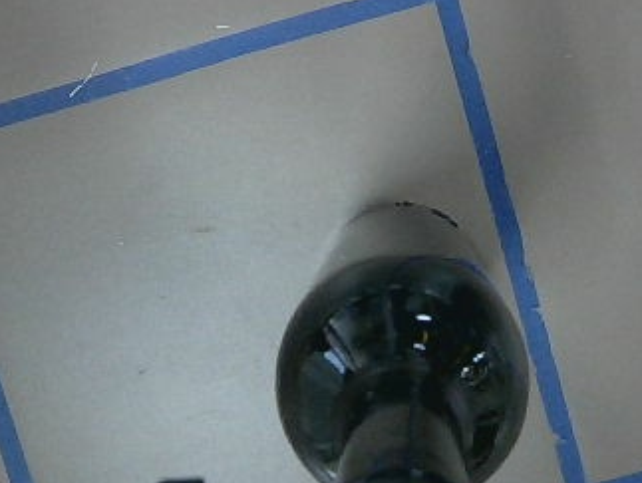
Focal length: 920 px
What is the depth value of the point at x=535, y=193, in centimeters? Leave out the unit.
40.1

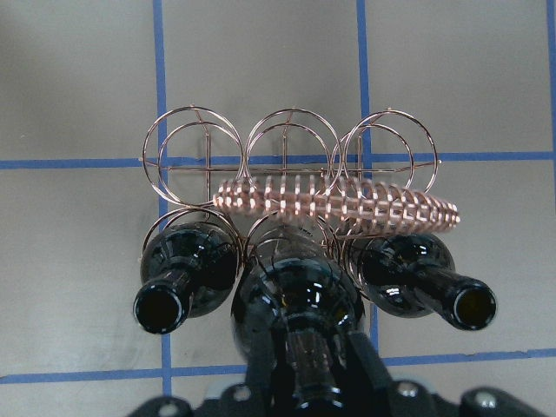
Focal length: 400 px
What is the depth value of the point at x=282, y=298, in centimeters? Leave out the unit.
19.0

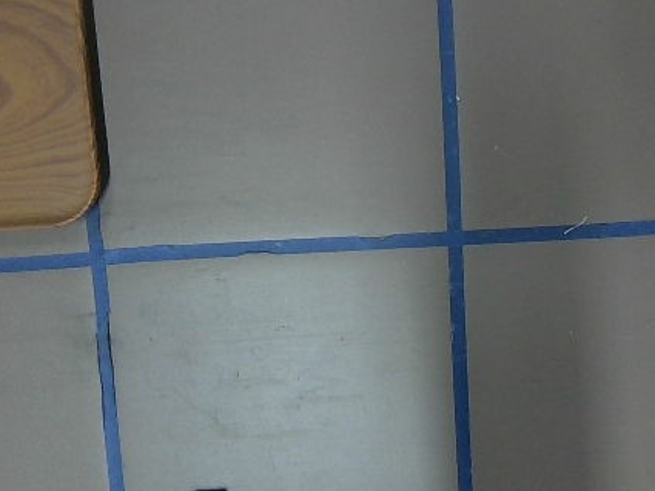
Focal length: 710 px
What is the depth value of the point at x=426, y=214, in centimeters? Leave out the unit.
47.5

